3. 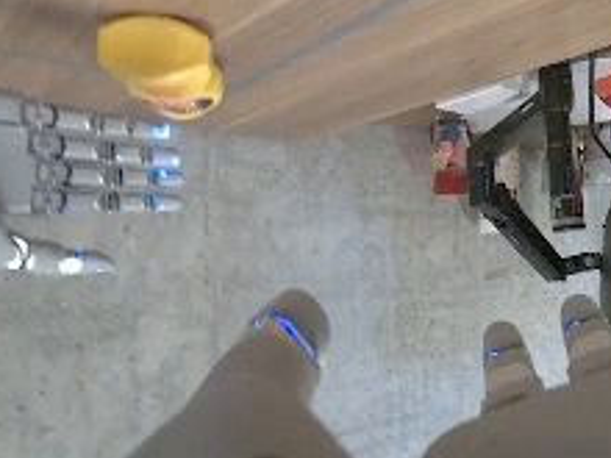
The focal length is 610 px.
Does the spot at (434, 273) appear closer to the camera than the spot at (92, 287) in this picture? no
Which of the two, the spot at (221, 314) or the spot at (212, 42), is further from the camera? spot at (221, 314)
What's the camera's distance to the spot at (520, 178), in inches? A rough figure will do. 54
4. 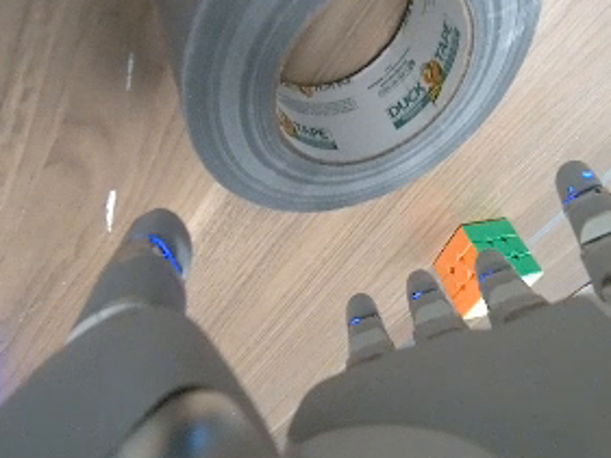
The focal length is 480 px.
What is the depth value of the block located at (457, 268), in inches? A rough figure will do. 16
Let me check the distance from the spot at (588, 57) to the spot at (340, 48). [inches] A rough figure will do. 7
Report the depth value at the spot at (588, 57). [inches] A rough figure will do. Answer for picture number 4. 11
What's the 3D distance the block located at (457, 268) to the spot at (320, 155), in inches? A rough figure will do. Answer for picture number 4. 10
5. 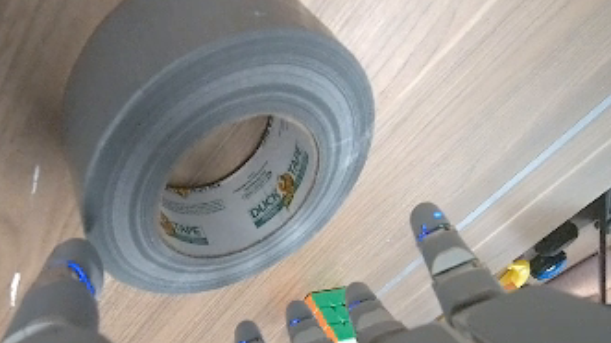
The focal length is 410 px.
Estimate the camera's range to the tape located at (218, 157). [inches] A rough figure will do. 9
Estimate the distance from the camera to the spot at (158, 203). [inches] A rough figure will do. 6
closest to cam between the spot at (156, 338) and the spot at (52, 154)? spot at (52, 154)
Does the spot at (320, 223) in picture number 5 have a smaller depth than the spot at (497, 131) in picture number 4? yes
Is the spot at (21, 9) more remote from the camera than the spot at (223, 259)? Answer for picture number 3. no
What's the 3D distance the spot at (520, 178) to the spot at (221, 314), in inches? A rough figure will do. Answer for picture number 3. 28
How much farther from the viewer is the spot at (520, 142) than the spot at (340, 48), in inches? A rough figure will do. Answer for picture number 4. 4
